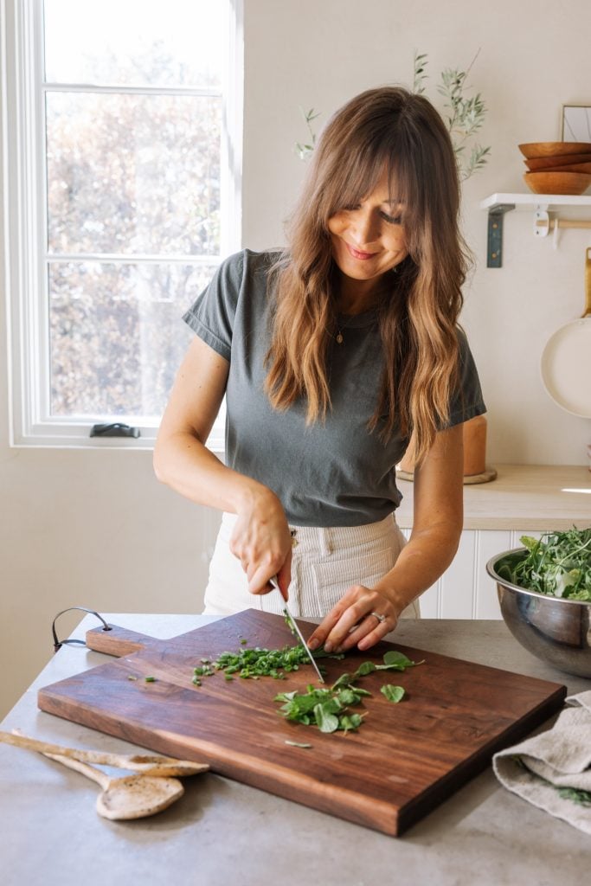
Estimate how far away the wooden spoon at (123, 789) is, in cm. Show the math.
Edges: (47, 758), (183, 785)
Real size parallel to the image plane ≈ 13.5 cm
Size in pixels = sqrt((183 - 47)^2 + (785 - 758)^2) = 139 px
Focal length ≈ 960 px
Depth = focal length * real size / size in pixels = 960 * 13.5 / 139 = 93.2 cm
